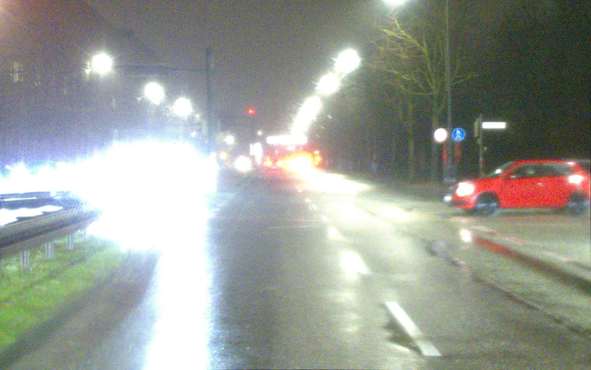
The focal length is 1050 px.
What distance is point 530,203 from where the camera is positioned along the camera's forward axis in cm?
2770

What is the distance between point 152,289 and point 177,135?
29.6 meters

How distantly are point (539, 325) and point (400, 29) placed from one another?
48746 mm

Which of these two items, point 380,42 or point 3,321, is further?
point 380,42

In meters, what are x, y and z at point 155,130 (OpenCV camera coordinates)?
(-5.49, -1.98, 41.96)

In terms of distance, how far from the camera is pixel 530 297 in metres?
12.2

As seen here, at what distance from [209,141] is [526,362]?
34456mm

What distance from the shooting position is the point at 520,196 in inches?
1089

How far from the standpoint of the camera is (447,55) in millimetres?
58348

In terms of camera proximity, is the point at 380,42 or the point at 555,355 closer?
the point at 555,355

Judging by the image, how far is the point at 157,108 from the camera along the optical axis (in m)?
42.0

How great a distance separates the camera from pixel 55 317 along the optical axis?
969 cm

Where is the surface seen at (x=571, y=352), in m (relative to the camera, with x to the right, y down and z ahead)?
(2.29, 1.40, 8.67)

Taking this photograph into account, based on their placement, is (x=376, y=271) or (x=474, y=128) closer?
(x=376, y=271)

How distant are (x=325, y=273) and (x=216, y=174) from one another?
27.9 meters

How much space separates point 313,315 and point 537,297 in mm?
2967

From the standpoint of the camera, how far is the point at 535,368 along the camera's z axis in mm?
8025

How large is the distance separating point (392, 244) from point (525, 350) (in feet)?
32.8

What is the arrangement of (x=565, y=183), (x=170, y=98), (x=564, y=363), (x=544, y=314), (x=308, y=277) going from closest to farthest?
1. (x=564, y=363)
2. (x=544, y=314)
3. (x=308, y=277)
4. (x=565, y=183)
5. (x=170, y=98)

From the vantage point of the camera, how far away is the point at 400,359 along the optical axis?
849 centimetres

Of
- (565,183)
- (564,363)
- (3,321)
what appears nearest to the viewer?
(564,363)

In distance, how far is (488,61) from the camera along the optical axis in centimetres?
5394

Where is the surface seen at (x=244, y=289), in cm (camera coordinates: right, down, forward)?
(-60, 132, 1293)
